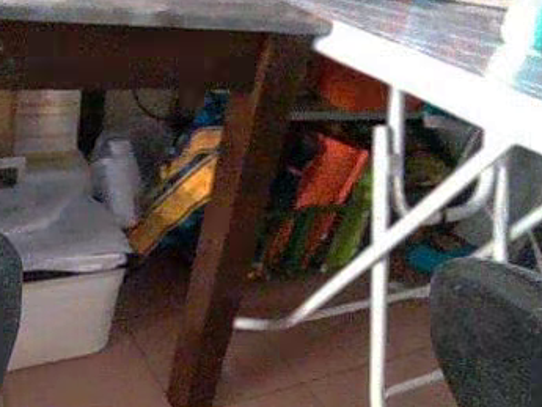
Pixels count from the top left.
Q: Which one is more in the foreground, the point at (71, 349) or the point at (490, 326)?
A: The point at (490, 326).
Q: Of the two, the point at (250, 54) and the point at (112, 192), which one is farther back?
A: The point at (112, 192).
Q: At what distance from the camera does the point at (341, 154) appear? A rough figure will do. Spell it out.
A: One thousand two hundred seventy-eight millimetres.
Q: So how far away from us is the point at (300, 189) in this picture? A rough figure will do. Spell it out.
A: One thousand three hundred ten millimetres.
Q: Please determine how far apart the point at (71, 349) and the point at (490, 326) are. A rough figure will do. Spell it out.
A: One thousand one hundred twelve millimetres.
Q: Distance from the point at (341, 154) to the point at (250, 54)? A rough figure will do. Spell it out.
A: Five hundred sixty-four millimetres.
